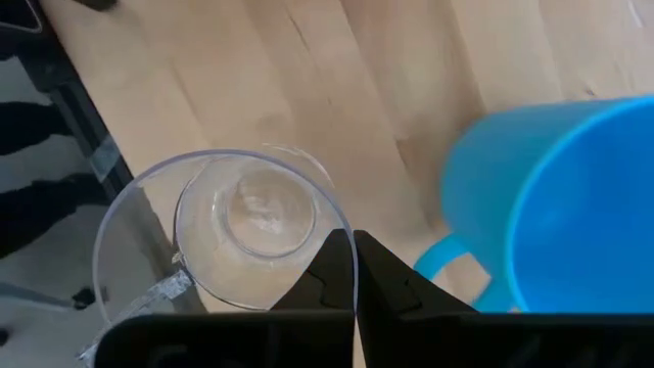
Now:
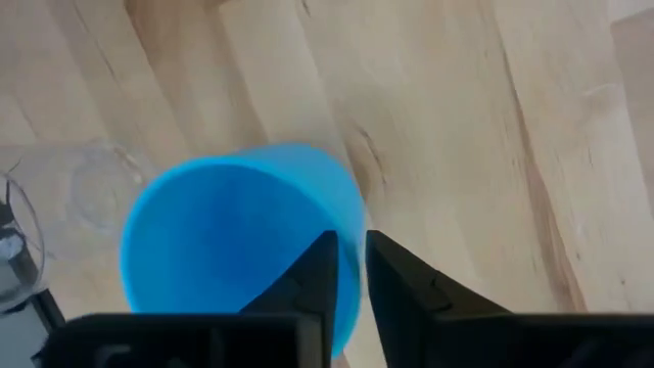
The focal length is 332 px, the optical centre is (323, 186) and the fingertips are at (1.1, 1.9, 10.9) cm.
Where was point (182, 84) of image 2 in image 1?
[389, 48]
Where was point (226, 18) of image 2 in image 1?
out of view
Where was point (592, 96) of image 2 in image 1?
out of view
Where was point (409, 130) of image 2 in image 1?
[639, 84]
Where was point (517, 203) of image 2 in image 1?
out of view
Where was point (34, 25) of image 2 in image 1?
out of view
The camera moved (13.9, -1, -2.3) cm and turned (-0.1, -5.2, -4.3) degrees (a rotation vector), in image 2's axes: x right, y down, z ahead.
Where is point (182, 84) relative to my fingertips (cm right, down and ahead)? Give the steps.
Match in image 1: (389, 48)
Lens distortion: small
With the camera's turn undone = (389, 48) rotated by (0.1, 5.2, 4.3) degrees = (432, 51)
Disparity in x = 432 − 182 = 250 px
Pixels from centre = 432 − 323 = 109 px
Depth = (focal length × move right − pixels from centre × move ahead) ÷ disparity = (332 × 13.9 − 109 × (-2.3)) ÷ 250 = (4614.8 − (-250.7)) ÷ 250 = 4865.5 ÷ 250 = 19.5 cm
Right of the camera = (x − centre x) × depth ÷ focal length = (182 − 323) × 19.5 ÷ 332 = -8.3 cm
Down from the camera = (y − centre y) × depth ÷ focal length = (84 − 186) × 19.5 ÷ 332 = -6.0 cm
From the fingertips = (right, down, depth) − fingertips = (-8.3, -6.0, 19.5) − (1.1, 1.9, 10.9) = (-9.4, -7.9, 8.6) cm
Between the fingers? no
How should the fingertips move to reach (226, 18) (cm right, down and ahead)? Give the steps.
Match in image 1: out of view, so can't triangulate
Depth ≈ 18.3 cm
Right of the camera = (x − centre x) × depth ÷ focal length = (226 − 323) × 18.3 ÷ 332 = -5.3 cm
Down from the camera = (y − centre y) × depth ÷ focal length = (18 − 186) × 18.3 ÷ 332 = -9.3 cm
From the fingertips = (right, down, depth) − fingertips = (-5.3, -9.3, 18.3) − (1.1, 1.9, 10.9) = (-6.4, -11.2, 7.4) cm
Between the fingers? no
